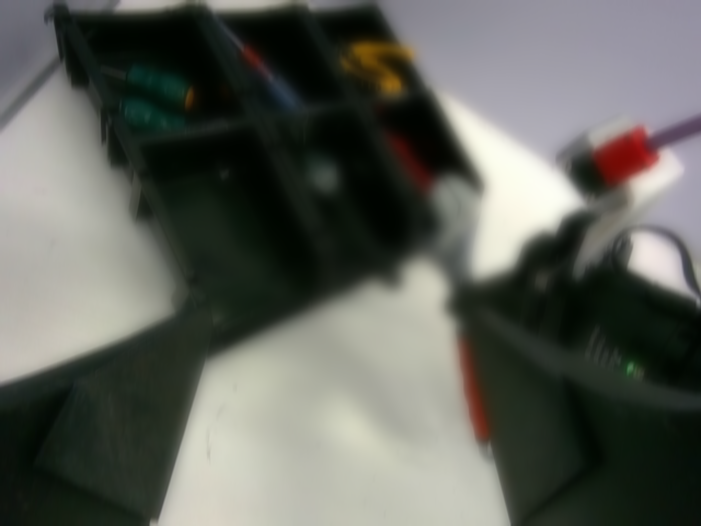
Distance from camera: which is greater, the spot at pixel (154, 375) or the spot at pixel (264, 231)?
the spot at pixel (264, 231)
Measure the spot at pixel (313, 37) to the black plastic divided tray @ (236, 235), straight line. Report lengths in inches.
9.1 inches
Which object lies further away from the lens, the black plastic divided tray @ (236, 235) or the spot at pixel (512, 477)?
the black plastic divided tray @ (236, 235)
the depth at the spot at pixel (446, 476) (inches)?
17.3 inches
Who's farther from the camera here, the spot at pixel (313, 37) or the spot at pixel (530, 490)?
the spot at pixel (313, 37)
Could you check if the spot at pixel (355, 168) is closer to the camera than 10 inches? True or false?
false
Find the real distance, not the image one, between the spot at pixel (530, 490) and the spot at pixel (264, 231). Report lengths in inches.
14.5 inches
